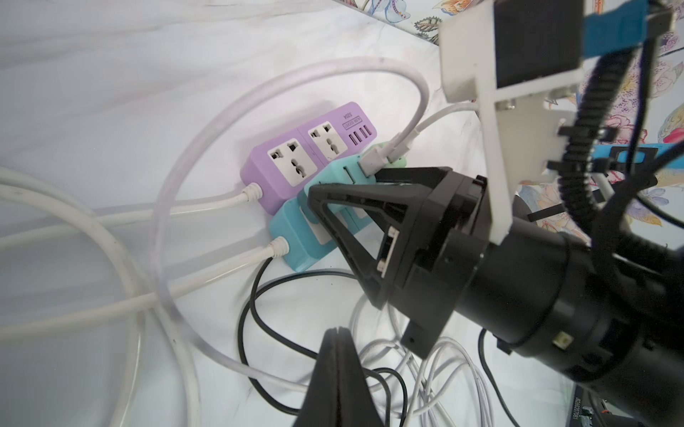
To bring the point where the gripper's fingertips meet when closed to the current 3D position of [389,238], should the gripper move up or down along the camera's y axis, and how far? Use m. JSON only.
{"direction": "up", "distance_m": 0.036}

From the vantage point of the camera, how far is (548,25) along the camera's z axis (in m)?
0.076

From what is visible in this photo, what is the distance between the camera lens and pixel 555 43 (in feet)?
0.251

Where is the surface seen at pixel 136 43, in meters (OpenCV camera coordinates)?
(-0.162, -0.123, 0.192)

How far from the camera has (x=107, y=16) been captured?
0.611 ft

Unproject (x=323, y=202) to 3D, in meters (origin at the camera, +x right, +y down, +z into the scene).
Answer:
(-0.010, -0.004, 0.152)

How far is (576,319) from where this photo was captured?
0.298ft

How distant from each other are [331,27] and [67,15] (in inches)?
11.64

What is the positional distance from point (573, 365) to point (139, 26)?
342 mm

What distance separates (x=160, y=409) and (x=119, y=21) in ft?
0.856

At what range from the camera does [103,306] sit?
129 mm

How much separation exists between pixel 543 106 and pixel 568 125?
0.012 meters

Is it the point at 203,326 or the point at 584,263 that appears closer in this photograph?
the point at 584,263

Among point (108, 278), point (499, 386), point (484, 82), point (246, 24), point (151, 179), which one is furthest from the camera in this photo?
point (499, 386)

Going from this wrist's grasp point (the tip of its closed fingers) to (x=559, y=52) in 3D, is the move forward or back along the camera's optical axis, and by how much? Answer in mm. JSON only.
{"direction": "back", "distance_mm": 19}

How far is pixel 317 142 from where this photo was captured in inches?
8.27

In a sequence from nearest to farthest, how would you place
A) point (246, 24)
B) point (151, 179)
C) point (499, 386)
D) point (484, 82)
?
point (484, 82) → point (151, 179) → point (246, 24) → point (499, 386)

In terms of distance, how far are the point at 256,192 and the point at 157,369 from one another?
4.50 inches

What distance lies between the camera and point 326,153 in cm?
21.3

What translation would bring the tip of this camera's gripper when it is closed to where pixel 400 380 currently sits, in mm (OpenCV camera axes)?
(54, 91, 114)

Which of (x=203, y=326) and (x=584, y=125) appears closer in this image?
(x=584, y=125)

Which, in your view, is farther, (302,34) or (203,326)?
(302,34)

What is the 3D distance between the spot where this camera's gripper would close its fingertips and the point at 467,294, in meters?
0.060

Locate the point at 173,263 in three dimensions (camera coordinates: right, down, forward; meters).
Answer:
(-0.106, 0.033, 0.154)

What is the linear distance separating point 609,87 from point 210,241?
0.214m

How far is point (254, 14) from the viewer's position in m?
0.281

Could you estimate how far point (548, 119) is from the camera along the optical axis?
0.091 metres
